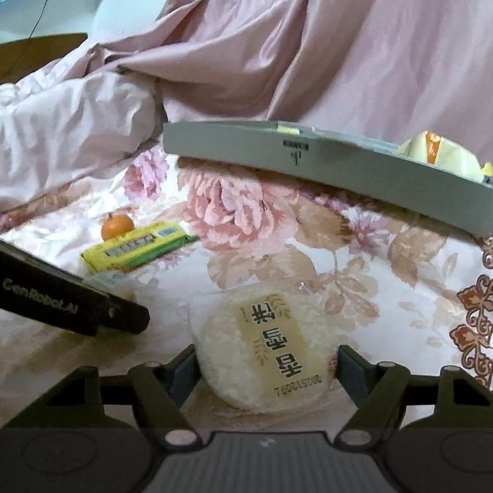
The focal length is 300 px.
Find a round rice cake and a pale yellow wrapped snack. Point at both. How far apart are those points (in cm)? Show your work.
Round rice cake: at (265, 354), depth ≈ 12.2 cm
Pale yellow wrapped snack: at (442, 155), depth ≈ 19.1 cm
Gap in the image plane ≈ 18.9 cm
Depth gap = 19.1 - 12.2 = 6.9 cm
Straight-line distance = √(gap in the image plane² + depth gap²) = √(18.9² + 6.9²) = 20.1 cm
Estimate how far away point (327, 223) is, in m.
0.247
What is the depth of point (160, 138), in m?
0.487
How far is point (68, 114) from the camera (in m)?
0.312
